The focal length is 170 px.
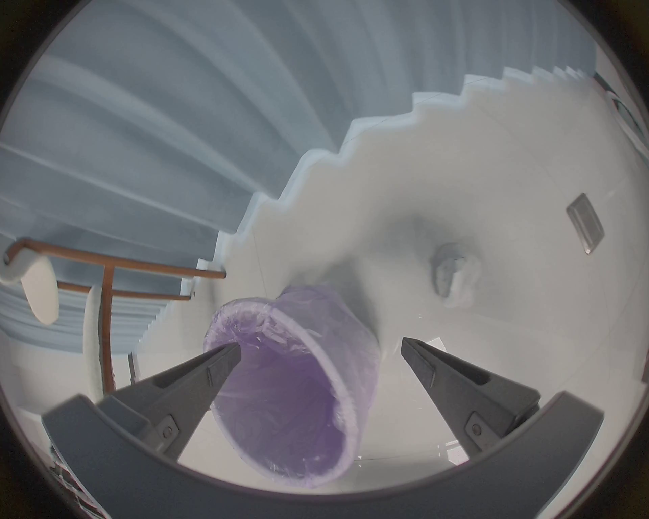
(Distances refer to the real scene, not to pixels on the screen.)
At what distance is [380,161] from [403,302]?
13.14 inches

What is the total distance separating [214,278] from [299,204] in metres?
0.40

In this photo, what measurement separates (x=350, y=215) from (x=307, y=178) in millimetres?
191

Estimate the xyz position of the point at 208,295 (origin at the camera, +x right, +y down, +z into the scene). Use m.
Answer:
(-0.470, 0.143, 0.622)

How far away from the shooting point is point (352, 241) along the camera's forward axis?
1.262ft

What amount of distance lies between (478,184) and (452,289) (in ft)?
0.83

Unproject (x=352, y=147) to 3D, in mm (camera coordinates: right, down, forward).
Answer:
(80, -313, 431)

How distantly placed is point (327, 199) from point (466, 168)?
0.34 meters

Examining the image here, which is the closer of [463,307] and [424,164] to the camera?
[463,307]

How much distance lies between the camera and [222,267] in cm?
59.9

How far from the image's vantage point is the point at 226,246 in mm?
602

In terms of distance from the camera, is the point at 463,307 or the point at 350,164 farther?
the point at 350,164

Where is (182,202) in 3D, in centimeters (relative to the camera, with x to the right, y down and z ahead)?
(-37.2, -15.0, 36.9)

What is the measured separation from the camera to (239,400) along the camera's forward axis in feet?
0.63

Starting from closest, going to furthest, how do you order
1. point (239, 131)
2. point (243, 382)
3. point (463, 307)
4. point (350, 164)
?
1. point (243, 382)
2. point (463, 307)
3. point (239, 131)
4. point (350, 164)

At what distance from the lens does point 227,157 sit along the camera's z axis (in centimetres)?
31.2

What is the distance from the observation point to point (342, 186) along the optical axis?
424mm

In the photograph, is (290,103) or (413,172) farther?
(413,172)

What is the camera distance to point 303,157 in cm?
47.9

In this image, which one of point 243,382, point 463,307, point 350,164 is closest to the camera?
point 243,382

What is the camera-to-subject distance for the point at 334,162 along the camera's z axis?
449 millimetres

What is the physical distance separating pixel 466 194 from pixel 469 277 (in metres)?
0.19

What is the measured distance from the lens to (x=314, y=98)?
0.28 m
